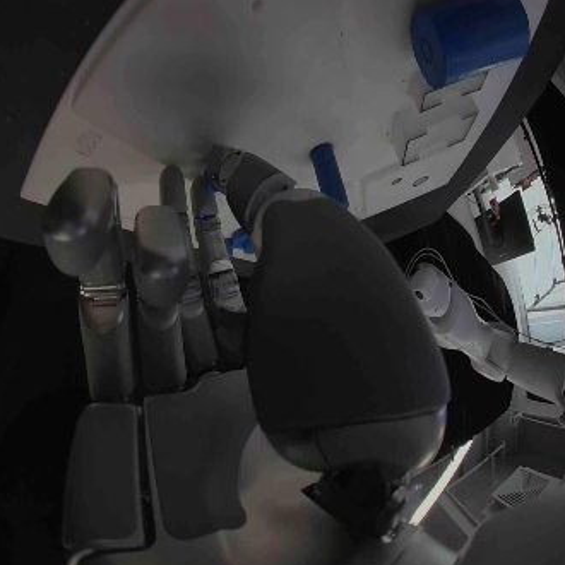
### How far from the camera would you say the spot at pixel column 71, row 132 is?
3.0 inches

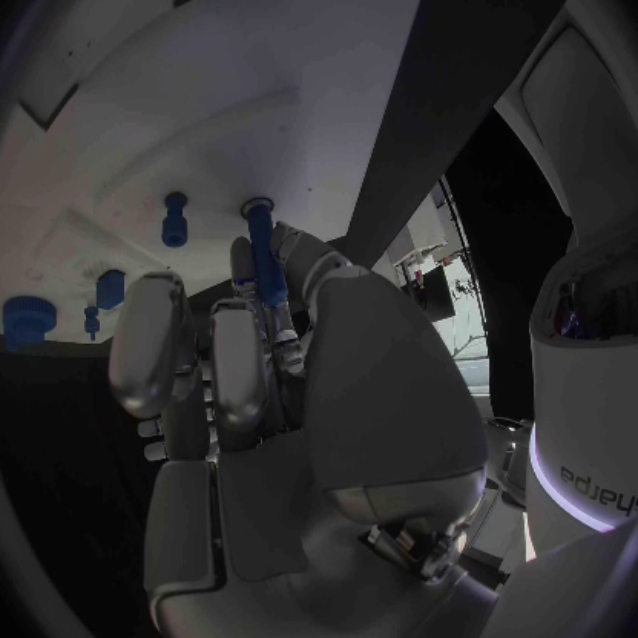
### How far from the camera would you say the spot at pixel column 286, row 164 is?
4.0 inches

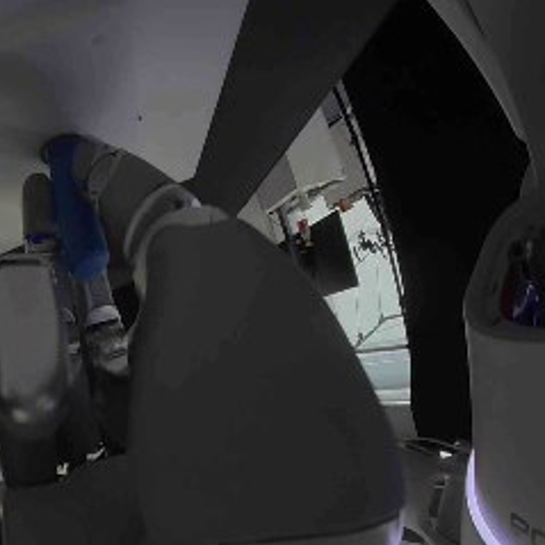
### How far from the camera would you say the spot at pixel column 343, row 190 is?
141.9 inches

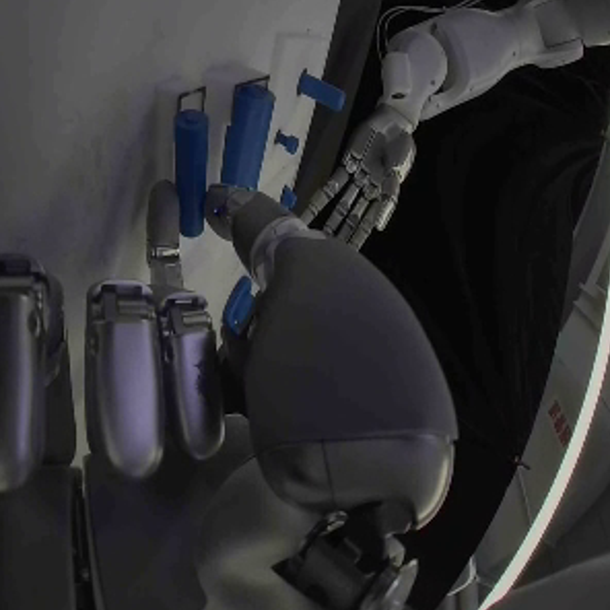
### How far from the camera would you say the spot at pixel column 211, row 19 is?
3.9 inches

